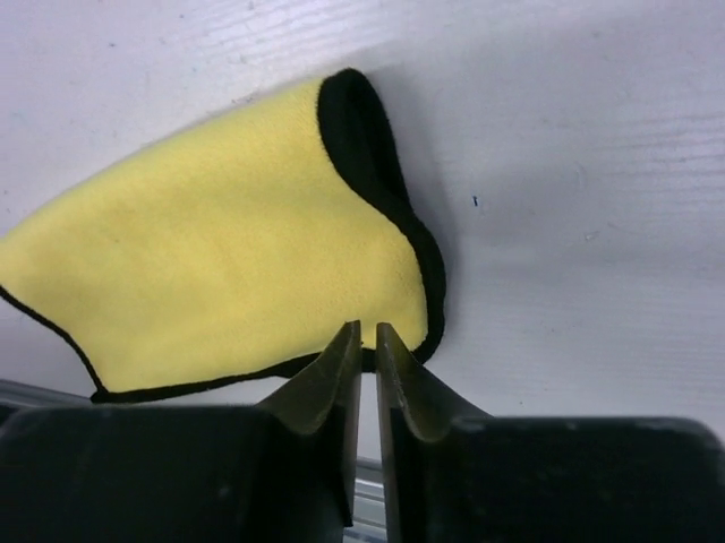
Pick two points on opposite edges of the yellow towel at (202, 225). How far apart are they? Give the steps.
True size ≈ 13.4 cm
Opposite edges: (169, 138), (259, 376)
Apparent size = √((259 − 169)² + (376 − 138)²) = 254 px
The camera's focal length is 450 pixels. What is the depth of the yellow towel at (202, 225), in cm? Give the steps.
Distance = focal length × true size ÷ apparent size = 450 × 13.4 ÷ 254 = 23.7 cm
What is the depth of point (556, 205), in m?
0.159
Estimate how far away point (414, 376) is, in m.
0.096
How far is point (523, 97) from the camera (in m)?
0.146
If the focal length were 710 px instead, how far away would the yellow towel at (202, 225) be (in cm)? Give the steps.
Distance = focal length × true size ÷ apparent size = 710 × 13.4 ÷ 254 = 37.5 cm
